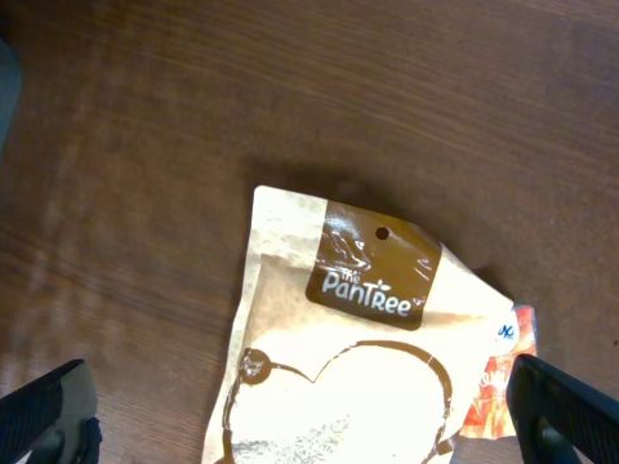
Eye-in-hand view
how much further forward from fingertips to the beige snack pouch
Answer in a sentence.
The approach-axis offset between the TCP and the beige snack pouch is 121 millimeters.
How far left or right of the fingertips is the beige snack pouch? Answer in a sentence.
Compared with the fingertips, the beige snack pouch sits off to the side by 34 millimeters right.
